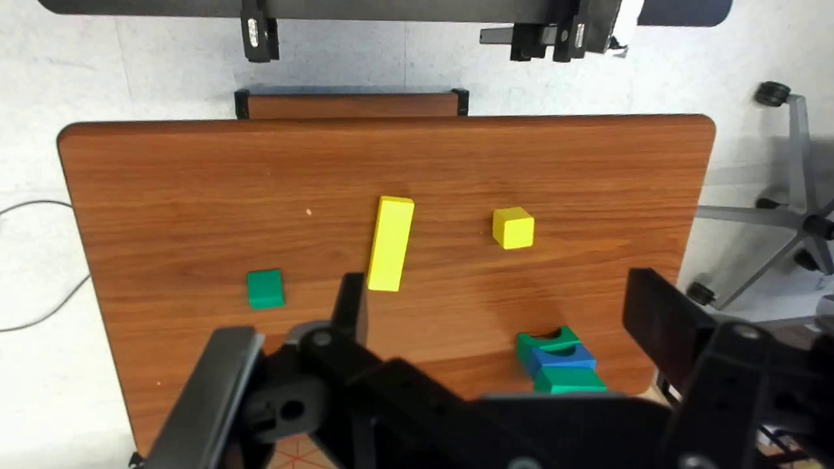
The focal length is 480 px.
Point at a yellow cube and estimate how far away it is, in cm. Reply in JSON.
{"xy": [515, 229], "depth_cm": 42.7}
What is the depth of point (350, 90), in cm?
102.8
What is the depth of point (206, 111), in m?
1.00
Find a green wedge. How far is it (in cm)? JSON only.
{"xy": [569, 380], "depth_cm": 45.5}
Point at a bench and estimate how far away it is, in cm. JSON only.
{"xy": [196, 215], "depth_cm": 41.3}
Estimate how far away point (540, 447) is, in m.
0.08
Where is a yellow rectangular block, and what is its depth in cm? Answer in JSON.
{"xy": [391, 243], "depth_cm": 43.9}
